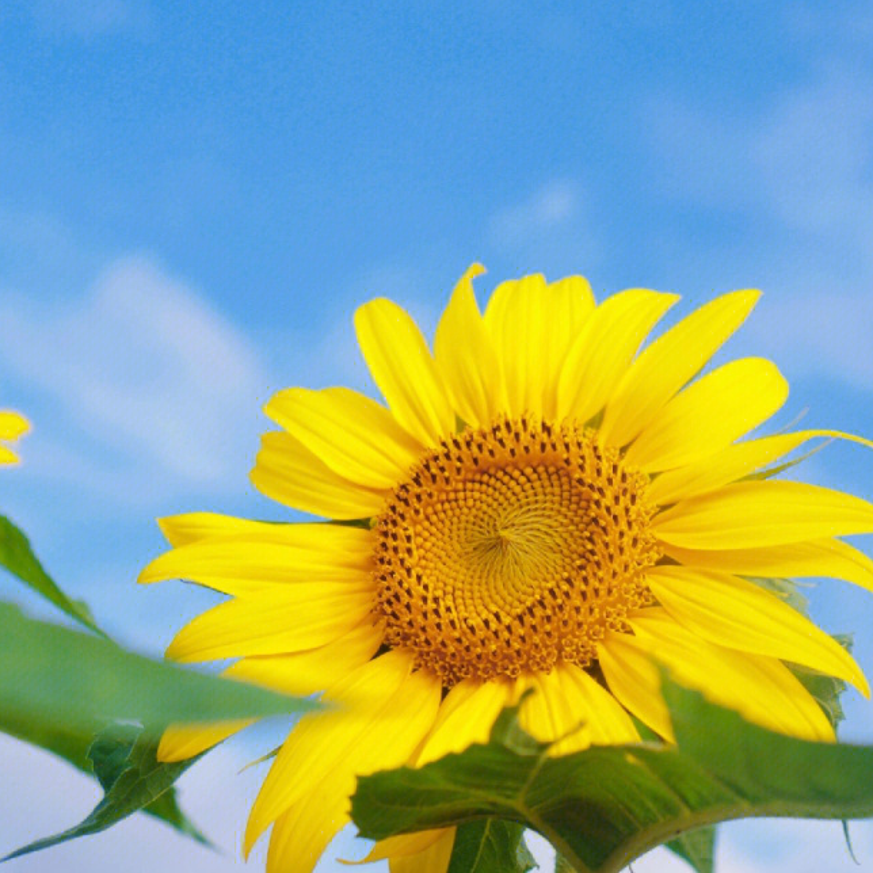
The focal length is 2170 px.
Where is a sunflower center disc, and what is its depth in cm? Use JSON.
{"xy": [513, 552], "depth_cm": 61.4}
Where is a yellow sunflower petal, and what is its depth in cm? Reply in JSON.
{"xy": [766, 517], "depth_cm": 58.0}
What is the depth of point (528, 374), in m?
0.62
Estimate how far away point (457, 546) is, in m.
0.62
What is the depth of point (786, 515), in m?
0.58
